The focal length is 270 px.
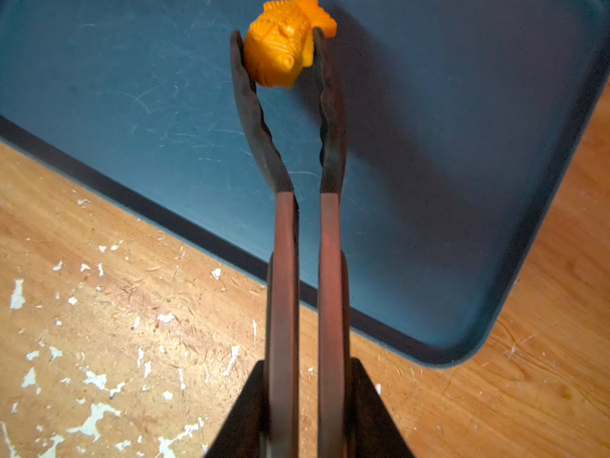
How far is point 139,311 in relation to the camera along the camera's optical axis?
189 millimetres

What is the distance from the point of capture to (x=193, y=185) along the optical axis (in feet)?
0.595

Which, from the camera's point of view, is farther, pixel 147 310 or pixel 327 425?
pixel 147 310

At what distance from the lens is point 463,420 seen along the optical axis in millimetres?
192

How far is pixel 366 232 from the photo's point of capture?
0.183 metres

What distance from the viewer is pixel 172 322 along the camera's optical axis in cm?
18.9

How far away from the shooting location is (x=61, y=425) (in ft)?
0.624

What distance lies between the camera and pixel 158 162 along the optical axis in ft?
0.593

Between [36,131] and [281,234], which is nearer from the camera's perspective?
[281,234]

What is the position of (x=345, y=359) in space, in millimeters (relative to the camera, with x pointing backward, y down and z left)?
(-78, 35, -12)

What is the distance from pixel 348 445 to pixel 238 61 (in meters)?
0.150

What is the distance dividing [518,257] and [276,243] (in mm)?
176

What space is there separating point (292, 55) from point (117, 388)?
0.749 ft

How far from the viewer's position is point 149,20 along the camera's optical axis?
177 mm

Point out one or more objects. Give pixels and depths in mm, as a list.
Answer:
- tray (99,90): 179 mm
- orange fish-shaped cookie (281,49): 134 mm

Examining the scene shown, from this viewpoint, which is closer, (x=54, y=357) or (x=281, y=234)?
(x=281, y=234)

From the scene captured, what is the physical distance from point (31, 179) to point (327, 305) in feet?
0.744

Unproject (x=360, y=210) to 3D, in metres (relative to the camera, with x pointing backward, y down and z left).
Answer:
(-0.183, -0.012, -0.038)
